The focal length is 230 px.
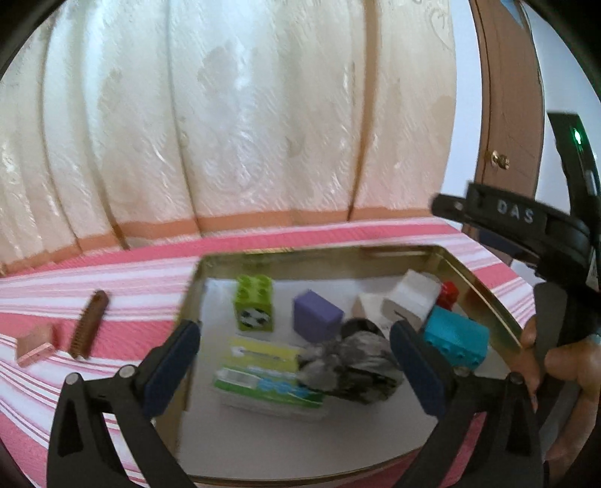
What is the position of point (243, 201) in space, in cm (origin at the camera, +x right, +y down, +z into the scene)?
(-8.0, -8.6, 35.1)

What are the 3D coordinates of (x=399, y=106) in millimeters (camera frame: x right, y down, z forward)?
(182, -258, 303)

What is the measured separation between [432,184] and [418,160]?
0.081 m

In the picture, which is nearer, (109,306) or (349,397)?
(349,397)

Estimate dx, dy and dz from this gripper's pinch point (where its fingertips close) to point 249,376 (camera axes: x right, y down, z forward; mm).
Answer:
(-28, 42, 1)

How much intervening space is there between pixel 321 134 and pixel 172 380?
0.360m

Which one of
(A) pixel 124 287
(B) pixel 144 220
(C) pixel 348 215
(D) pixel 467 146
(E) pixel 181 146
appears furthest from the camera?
(D) pixel 467 146

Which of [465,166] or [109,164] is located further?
[465,166]

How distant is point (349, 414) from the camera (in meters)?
0.131

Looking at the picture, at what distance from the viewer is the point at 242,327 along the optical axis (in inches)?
7.62

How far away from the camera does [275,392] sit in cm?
12.3

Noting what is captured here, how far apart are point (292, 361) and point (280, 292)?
10.1 cm

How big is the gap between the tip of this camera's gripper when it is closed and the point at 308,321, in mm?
52

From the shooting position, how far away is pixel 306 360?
0.120 m

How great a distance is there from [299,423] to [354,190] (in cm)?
37.0

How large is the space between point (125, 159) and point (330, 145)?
324 millimetres

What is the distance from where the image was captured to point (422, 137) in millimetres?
349

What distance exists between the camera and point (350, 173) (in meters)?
0.370

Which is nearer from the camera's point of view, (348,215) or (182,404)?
(182,404)

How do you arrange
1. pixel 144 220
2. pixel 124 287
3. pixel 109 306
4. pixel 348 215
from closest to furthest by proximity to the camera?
pixel 109 306, pixel 124 287, pixel 144 220, pixel 348 215

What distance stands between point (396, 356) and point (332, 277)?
0.548 ft

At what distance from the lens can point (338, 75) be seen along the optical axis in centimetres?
26.2

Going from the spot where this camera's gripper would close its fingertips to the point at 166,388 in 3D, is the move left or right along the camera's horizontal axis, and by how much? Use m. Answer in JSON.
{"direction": "left", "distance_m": 0.048}

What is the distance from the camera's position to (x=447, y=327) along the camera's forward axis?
15.6 cm

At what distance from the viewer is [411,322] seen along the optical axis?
15.6 cm

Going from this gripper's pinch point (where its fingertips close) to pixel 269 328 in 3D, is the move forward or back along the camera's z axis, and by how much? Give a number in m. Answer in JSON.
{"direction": "forward", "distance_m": 0.064}

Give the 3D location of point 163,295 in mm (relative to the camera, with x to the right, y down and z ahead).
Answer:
(-155, 46, 239)
